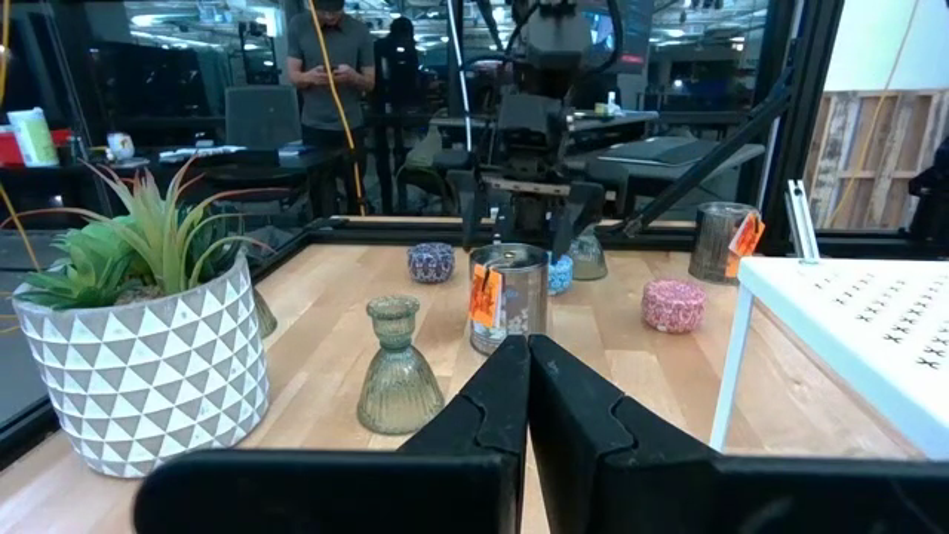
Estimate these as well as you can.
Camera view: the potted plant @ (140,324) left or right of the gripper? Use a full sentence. Relative to the gripper, the potted plant @ (140,324) is on the left.
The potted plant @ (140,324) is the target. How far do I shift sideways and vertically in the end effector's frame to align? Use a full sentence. To center the potted plant @ (140,324) on the tool axis, the gripper moves 21.3 centimeters to the left and 7.0 centimeters down.
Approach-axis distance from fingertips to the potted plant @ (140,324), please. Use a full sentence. The approach-axis offset between the TCP and the potted plant @ (140,324) is 15.9 centimeters.
